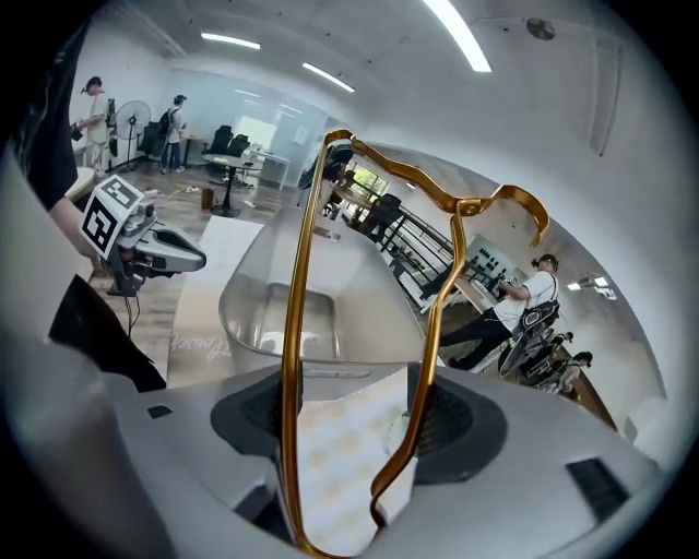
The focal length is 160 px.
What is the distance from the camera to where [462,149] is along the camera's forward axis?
2.123 m

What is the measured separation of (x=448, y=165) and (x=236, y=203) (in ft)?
13.275

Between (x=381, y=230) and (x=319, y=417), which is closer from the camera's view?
(x=319, y=417)

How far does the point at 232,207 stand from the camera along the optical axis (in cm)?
229.4

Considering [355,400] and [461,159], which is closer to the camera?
[355,400]

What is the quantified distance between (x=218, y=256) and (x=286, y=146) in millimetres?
5674

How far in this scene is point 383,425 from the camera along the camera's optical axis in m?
0.316

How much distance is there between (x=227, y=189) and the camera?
6.416ft

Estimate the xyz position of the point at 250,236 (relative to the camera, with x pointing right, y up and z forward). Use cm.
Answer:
(-40.4, 18.3, 59.9)

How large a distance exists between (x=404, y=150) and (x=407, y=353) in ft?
14.883

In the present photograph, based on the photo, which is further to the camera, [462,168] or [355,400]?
[462,168]

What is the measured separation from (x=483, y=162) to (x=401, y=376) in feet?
10.958

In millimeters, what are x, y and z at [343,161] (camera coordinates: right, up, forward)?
(-112, 2006, 2394)

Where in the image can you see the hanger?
[293, 361]

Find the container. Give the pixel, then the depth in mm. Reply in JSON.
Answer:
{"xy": [274, 318], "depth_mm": 359}

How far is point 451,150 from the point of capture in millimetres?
2284

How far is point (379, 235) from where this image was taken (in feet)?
9.546

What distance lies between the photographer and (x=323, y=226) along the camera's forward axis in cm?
37.4

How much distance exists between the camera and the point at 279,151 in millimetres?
4067
